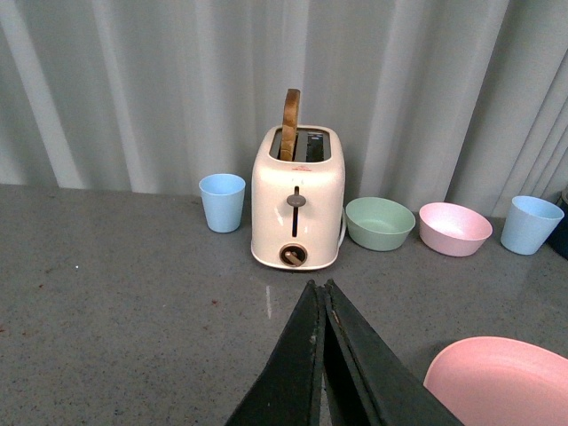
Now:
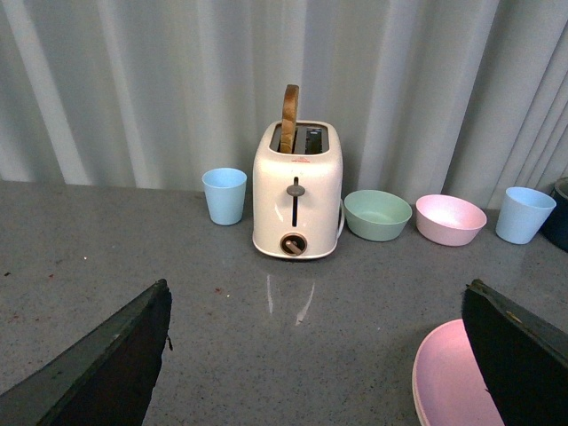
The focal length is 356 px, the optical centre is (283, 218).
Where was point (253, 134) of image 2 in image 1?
[252, 138]
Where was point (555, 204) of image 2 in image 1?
[562, 215]
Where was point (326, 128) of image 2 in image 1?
[327, 133]
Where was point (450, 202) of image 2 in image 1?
[454, 211]
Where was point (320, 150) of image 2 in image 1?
[322, 157]
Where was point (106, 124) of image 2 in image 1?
[101, 127]
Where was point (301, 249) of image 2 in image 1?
[301, 260]
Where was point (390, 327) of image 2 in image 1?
[394, 343]
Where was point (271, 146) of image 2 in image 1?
[270, 153]
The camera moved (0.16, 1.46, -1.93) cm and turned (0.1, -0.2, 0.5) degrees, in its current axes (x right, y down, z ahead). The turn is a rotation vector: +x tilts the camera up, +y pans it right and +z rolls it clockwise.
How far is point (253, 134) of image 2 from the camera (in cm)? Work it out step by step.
In image 1: (252, 138)
Lens distortion: small
Corrected for the turn = (252, 138) rotated by (-0.1, 0.2, -0.5) degrees = (253, 139)
Parallax in y = 139 - 134 = 5 px, too small to triangulate
Depth ~ 71.2 cm
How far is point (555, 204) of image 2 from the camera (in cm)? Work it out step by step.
In image 1: (562, 215)
Lens distortion: small
Corrected for the turn = (562, 215) rotated by (-0.1, 0.2, -0.5) degrees = (564, 213)
Parallax in x = 564 - 555 = 9 px, too small to triangulate
Depth ~ 58.0 cm
